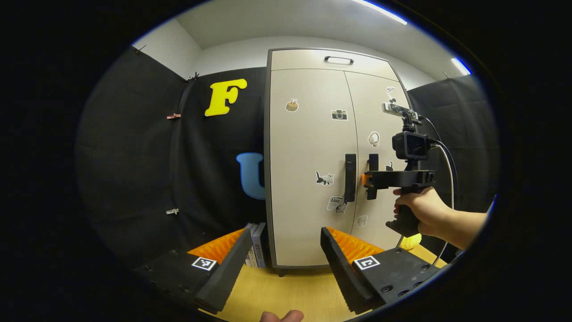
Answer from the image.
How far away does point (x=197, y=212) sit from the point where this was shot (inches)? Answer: approximately 30.5 inches
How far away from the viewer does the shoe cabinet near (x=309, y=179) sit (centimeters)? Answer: approximately 39.3 centimeters
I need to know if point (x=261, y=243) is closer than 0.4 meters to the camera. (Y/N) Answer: N
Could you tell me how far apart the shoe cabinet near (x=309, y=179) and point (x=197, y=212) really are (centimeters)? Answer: approximately 82.2 centimeters
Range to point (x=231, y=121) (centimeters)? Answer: approximately 79.1 centimeters
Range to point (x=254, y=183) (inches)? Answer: approximately 31.3 inches
